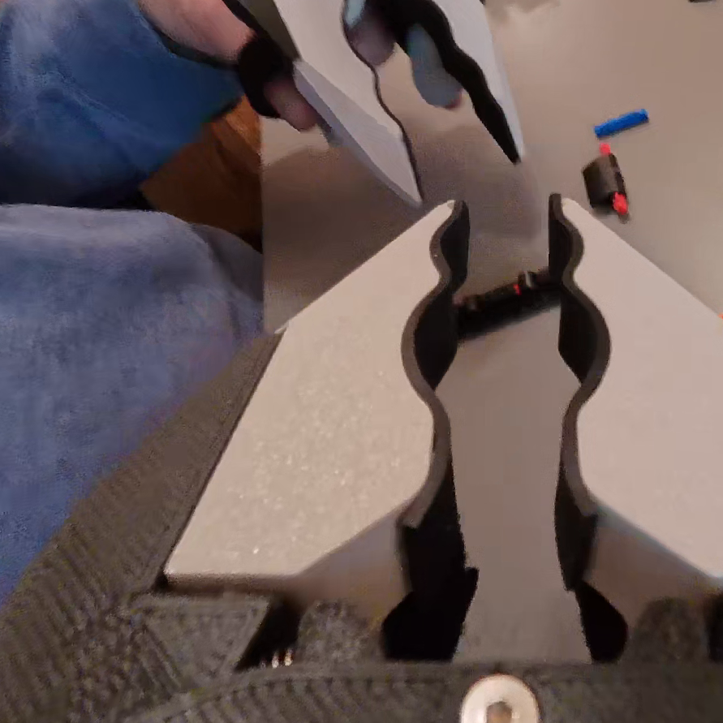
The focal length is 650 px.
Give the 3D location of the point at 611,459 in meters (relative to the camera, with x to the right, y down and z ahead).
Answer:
(0.029, 0.011, 0.073)

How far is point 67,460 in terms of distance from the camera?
0.758ft

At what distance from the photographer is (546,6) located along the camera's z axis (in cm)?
34.1

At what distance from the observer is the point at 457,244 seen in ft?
0.405

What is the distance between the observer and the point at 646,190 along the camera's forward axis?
0.234 m

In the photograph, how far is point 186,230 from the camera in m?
0.333

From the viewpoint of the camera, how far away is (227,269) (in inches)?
13.65

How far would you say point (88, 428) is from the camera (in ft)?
0.785

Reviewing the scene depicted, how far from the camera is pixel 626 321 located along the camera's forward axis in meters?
0.090

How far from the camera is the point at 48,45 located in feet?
1.071
